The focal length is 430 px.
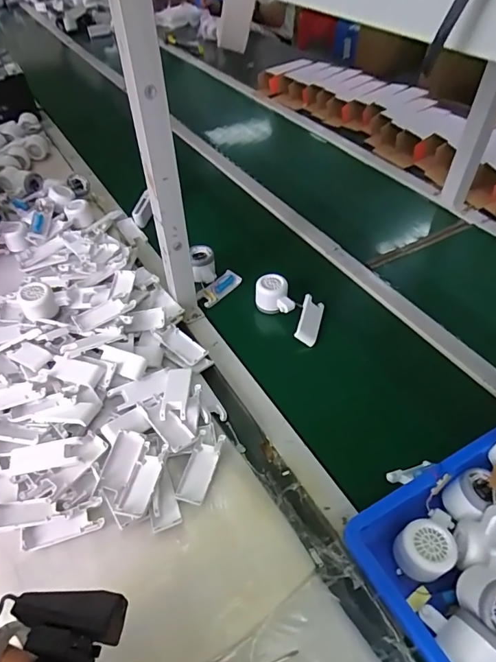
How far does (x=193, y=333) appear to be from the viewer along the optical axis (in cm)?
77.9

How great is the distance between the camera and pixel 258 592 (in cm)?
46.9

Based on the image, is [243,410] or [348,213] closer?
[243,410]

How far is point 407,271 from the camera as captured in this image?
93.7 centimetres

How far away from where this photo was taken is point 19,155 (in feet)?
3.842

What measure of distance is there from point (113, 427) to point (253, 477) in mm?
209

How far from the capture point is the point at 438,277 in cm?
93.0

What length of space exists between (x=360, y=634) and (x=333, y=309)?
56.0 cm

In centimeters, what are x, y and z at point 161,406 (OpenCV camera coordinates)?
(-12.7, 11.2, 60.8)

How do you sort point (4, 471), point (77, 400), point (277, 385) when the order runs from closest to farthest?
point (4, 471) < point (77, 400) < point (277, 385)

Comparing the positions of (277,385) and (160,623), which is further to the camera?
(277,385)

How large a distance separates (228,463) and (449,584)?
0.296 m

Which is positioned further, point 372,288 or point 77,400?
point 372,288

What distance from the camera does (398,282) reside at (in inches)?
36.42

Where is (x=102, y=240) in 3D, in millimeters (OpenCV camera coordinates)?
(-305, -185, 895)

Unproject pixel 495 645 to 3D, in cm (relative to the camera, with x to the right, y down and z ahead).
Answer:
(23.7, 30.3, 39.8)

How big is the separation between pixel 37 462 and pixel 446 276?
33.28 inches

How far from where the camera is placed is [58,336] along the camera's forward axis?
68.0cm

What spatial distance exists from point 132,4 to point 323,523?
0.672 meters

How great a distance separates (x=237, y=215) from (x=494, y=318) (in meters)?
0.608

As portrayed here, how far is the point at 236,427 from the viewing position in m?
0.632

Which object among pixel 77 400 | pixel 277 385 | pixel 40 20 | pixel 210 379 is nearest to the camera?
pixel 77 400

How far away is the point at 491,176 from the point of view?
1071 mm
